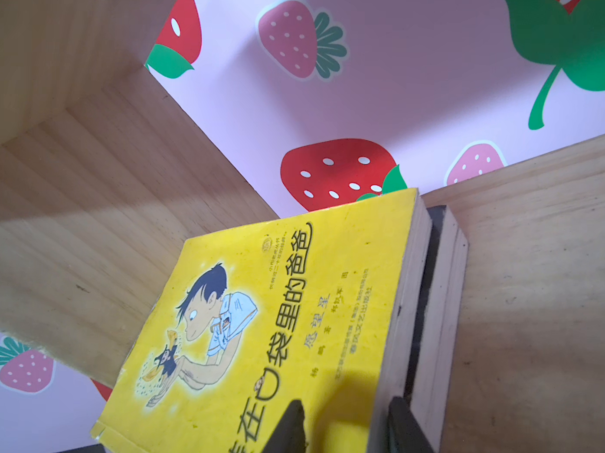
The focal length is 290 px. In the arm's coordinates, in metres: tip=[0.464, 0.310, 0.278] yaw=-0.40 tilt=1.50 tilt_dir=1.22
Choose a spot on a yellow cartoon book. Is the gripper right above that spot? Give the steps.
Yellow cartoon book: at (279, 320)
Where the gripper would land: (346, 419)
Gap right in the image ≈ -0.032 m
Gap up in the image ≈ 0.054 m
Image right, in the arm's axes = (cos(yaw), sin(yaw)) = (cos(-0.40), sin(-0.40)) = (0.921, -0.389)
Image up, in the arm's axes = (-sin(yaw), cos(yaw)) = (0.389, 0.921)
Move = gap right * image right + gap up * image up = -0.032 * (0.921, -0.389) + 0.054 * (0.389, 0.921) = (-0.008, 0.062) m
Goal = tip + move = (0.464, 0.310) + (-0.008, 0.062) = (0.456, 0.372) m
Length of the move = sqrt((-0.008)^2 + 0.062^2) = 0.063 m
Lined up (within 0.02 m)? 0.063 >= 0.02, so no
